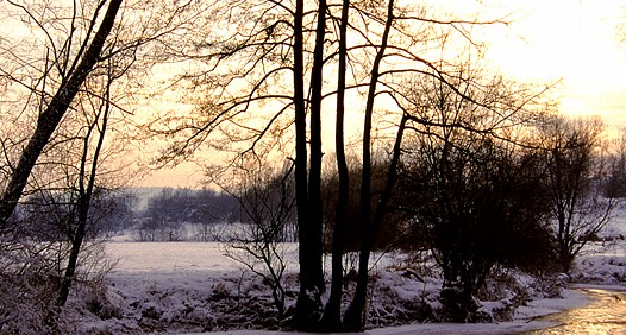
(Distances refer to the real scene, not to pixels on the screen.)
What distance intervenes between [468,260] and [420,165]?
4513mm

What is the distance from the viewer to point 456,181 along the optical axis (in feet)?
88.6

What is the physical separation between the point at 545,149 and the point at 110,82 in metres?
10.8

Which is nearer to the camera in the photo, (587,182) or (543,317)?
(543,317)

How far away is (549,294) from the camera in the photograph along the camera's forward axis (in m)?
33.5

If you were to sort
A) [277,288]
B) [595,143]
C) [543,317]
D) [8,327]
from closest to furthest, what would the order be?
[8,327] → [277,288] → [543,317] → [595,143]

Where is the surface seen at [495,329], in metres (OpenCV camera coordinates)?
(5.26, 4.67, 21.72)

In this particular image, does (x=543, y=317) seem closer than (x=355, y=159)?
Yes

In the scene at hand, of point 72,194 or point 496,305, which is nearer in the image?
point 72,194

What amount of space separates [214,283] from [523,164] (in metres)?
12.6

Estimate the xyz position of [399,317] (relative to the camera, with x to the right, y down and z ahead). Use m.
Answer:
(2.65, 4.62, 23.22)

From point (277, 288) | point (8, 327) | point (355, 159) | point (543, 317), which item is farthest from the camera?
point (355, 159)

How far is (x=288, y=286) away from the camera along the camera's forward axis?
77.5ft

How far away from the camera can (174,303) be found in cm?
2189

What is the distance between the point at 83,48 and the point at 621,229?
50.3 metres

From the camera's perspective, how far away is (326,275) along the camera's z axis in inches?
962

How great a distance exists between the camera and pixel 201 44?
19686 millimetres

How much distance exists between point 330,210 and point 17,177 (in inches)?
667

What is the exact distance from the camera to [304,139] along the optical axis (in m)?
20.1

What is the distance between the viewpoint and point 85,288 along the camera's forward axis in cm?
1903

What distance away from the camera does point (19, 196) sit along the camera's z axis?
47.7 ft

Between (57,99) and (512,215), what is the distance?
16960 mm

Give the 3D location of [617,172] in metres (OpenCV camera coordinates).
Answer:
(24.57, 0.43, 60.66)
